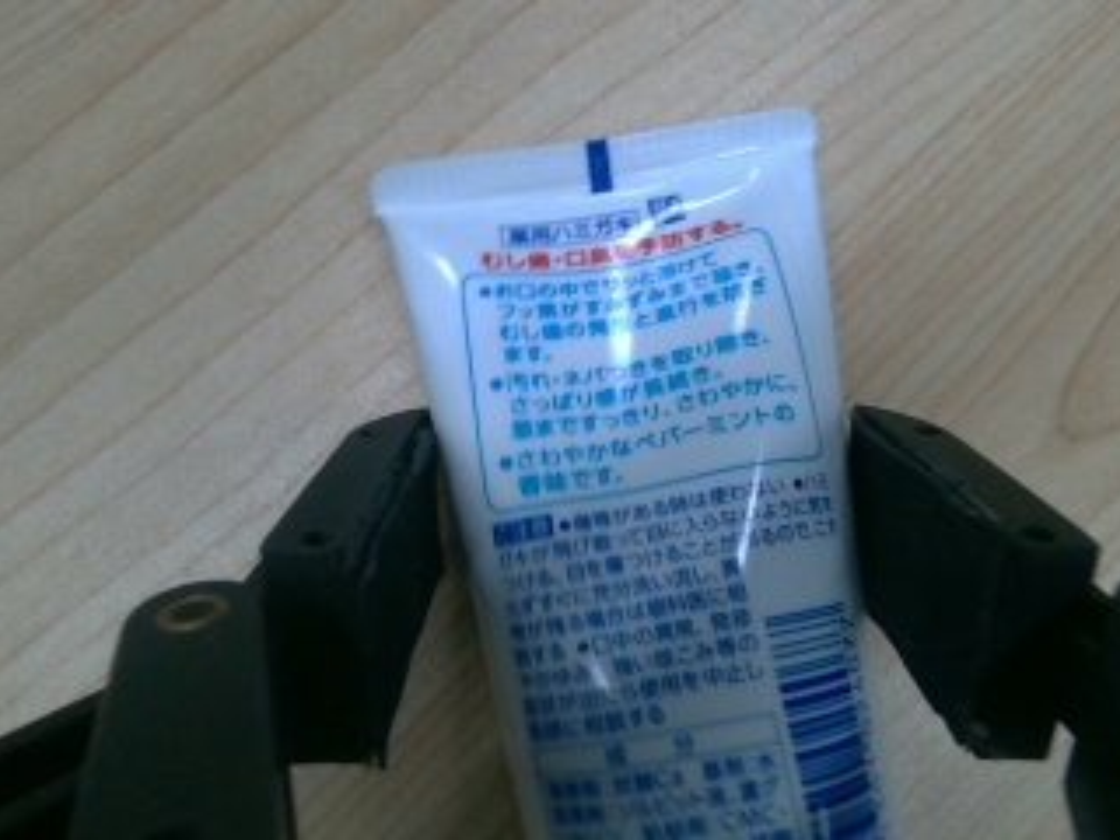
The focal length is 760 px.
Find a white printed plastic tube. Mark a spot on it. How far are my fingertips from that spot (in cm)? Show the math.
Where the fingertips would meet: pixel (631, 433), depth ≈ 11.2 cm
White printed plastic tube: pixel (610, 260), depth ≈ 10.0 cm
Forward = object depth - fingertip depth = 10.0 - 11.2 = -1.2 cm
Right of the fingertips ≈ -0.4 cm
Down from the fingertips ≈ -2.3 cm
Distance = √(forward² + right² + down²) = √((-1.2)² + (-0.4)² + (-2.3)²) = 2.6 cm
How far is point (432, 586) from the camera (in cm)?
8.8
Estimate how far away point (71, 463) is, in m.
0.106
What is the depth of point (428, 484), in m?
0.086
